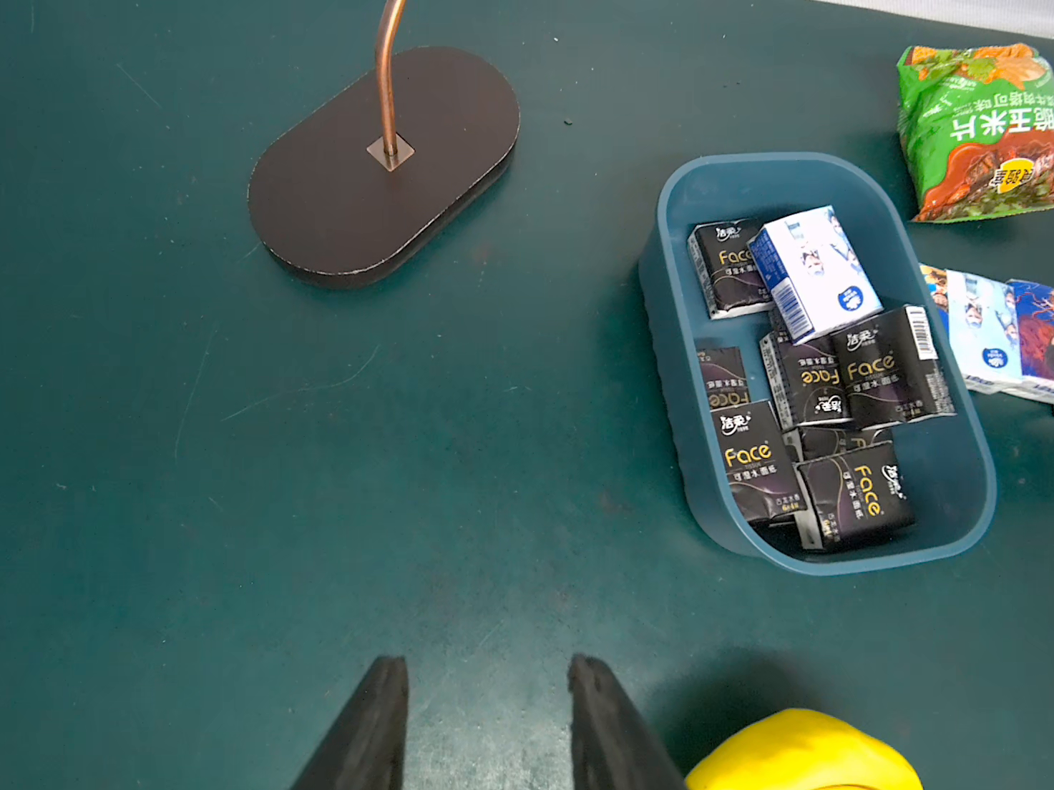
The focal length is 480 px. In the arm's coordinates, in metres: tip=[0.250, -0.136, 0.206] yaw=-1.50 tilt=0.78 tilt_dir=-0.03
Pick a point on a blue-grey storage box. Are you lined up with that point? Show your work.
Blue-grey storage box: at (767, 186)
Where the gripper would land, going straight down: (460, 616)
Offset right in the picture ≈ 0.197 m
Offset up in the picture ≈ 0.251 m
Picture right, in the arm's axes = (cos(yaw), sin(yaw)) = (cos(-1.50), sin(-1.50)) = (0.071, -0.997)
Picture up, in the arm's axes = (-sin(yaw), cos(yaw)) = (0.997, 0.071)
Move = offset right × picture right + offset up × picture up = 0.197 × (0.071, -0.997) + 0.251 × (0.997, 0.071) = (0.264, -0.179) m
New position = tip + move = (0.250, -0.136) + (0.264, -0.179) = (0.514, -0.315) m
Length of the move = √(0.264² + (-0.179)²) = 0.319 m
Lined up (within 0.02 m)? 0.319 ≥ 0.02, so no
